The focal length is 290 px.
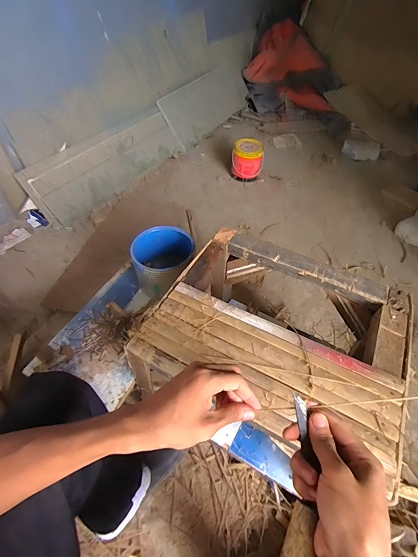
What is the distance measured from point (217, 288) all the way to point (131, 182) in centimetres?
94.7

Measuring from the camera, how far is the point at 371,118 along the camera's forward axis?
205.3 cm

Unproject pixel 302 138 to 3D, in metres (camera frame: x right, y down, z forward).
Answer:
(0.580, -0.870, 1.833)

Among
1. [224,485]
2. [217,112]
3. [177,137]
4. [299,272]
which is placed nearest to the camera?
[299,272]

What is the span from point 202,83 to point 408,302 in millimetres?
1794

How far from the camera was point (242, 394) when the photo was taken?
307 mm

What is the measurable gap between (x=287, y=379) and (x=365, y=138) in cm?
189.7

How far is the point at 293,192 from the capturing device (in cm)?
150.5

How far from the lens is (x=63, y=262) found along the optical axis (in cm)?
113.6

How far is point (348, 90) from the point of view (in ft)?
6.956

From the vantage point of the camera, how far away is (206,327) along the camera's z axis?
506 mm

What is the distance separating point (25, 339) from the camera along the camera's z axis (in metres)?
0.901

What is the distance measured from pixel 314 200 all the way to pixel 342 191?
0.589ft

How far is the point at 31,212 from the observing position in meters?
1.210

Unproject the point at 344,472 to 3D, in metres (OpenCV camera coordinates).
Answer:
(0.114, 0.163, 0.248)

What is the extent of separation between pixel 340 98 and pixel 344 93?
2.35 inches

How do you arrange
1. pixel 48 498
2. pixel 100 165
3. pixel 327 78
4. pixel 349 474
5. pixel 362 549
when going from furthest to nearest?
pixel 327 78
pixel 100 165
pixel 48 498
pixel 349 474
pixel 362 549

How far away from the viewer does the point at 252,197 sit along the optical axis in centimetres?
145.6

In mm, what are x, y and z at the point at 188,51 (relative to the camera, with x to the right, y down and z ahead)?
(-116, -1303, 1688)

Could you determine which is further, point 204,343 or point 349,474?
point 204,343

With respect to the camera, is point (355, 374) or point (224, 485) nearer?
point (355, 374)

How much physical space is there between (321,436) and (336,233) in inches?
46.27

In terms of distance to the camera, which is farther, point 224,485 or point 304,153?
point 304,153
